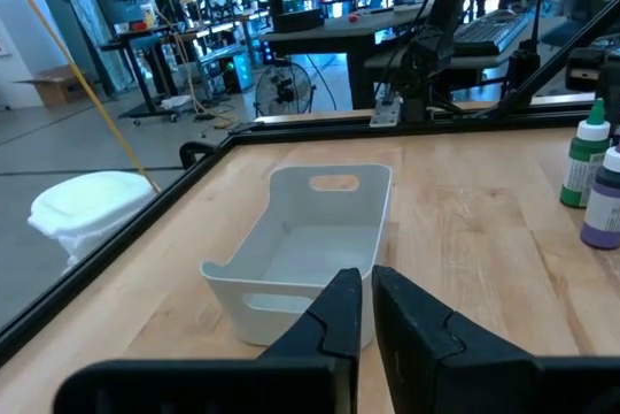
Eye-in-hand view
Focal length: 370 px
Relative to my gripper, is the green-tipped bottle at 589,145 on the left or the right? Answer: right
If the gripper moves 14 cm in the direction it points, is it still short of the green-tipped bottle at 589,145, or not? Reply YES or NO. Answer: YES
